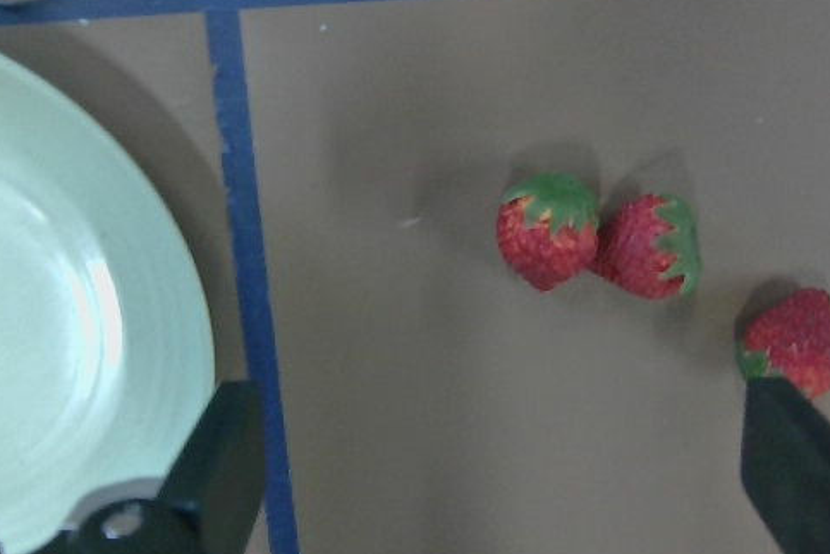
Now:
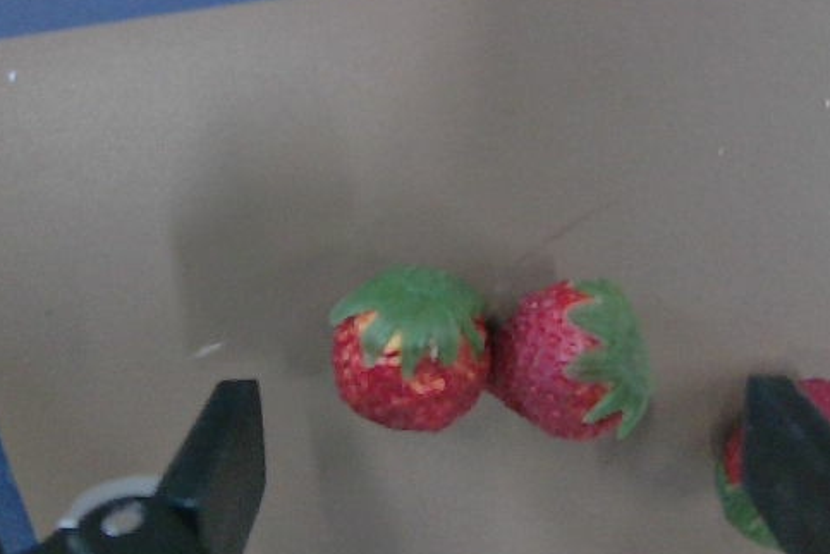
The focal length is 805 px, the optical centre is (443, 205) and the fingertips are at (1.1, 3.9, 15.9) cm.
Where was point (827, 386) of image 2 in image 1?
[819, 295]
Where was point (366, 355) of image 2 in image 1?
[527, 222]
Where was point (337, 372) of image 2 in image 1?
[500, 235]
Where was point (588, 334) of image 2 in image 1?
[667, 223]
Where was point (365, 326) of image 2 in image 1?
[526, 204]
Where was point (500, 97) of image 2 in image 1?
[622, 69]
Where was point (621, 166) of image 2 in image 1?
[693, 123]
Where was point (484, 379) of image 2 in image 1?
[594, 251]
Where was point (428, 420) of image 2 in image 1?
[561, 268]
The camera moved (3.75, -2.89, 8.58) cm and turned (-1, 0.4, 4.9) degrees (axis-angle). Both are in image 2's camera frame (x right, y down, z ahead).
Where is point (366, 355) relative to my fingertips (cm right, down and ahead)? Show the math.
In image 1: (527, 222)
Lens distortion: small
Corrected for the turn = (527, 222) rotated by (1, -0.4, -4.9) degrees = (522, 201)
Shift in x = 522 - 366 = 156 px
Pixels from centre = 522 - 443 = 79 px
Depth = (focal length · move right - pixels from centre · move ahead) / shift = (805 · 3.75 - 79 · 8.58) / 156 = (3018.75 - 677.82) / 156 = 2340.93 / 156 = 15.0 cm
Right of the camera = (x - centre x) · depth / focal length = (366 - 443) · 15.0 / 805 = -1.4 cm
Down from the camera = (y - centre y) · depth / focal length = (355 - 205) · 15.0 / 805 = 2.8 cm
From the fingertips = (right, down, depth) - fingertips = (-1.4, 2.8, 15.0) - (1.1, 3.9, 15.9) = (-2.5, -1.1, -0.9) cm
Would closing now pinch that exact spot? maybe
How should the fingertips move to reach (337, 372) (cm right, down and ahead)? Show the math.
In image 1: (500, 235)
Lens distortion: small
Corrected for the turn = (500, 235) rotated by (1, -0.4, -4.9) degrees = (496, 216)
Shift in x = 496 - 337 = 159 px
Pixels from centre = 496 - 443 = 53 px
Depth = (focal length · move right - pixels from centre · move ahead) / shift = (805 · 3.75 - 53 · 8.58) / 159 = (3018.75 - 454.74) / 159 = 2564.01 / 159 = 16.1 cm
Right of the camera = (x - centre x) · depth / focal length = (337 - 443) · 16.1 / 805 = -2.1 cm
Down from the camera = (y - centre y) · depth / focal length = (372 - 205) · 16.1 / 805 = 3.3 cm
From the fingertips = (right, down, depth) - fingertips = (-2.1, 3.3, 16.1) - (1.1, 3.9, 15.9) = (-3.2, -0.6, 0.2) cm
Would closing now pinch that exact spot? maybe
